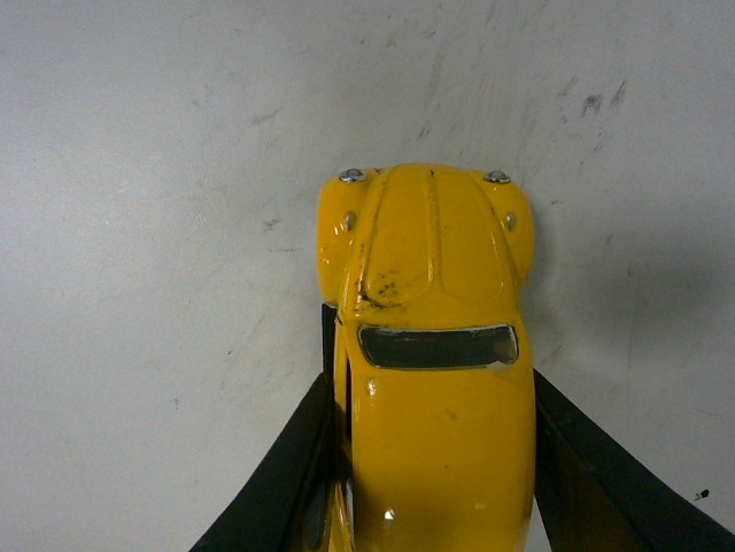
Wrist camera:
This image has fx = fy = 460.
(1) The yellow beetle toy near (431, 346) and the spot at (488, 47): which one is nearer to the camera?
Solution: the yellow beetle toy near (431, 346)
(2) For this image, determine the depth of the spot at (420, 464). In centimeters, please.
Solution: 7.4 cm
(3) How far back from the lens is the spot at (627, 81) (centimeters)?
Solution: 10.5 cm
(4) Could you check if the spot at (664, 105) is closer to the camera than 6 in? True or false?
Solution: true
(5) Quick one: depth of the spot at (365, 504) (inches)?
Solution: 3.0 in
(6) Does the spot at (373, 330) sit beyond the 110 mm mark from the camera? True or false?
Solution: false
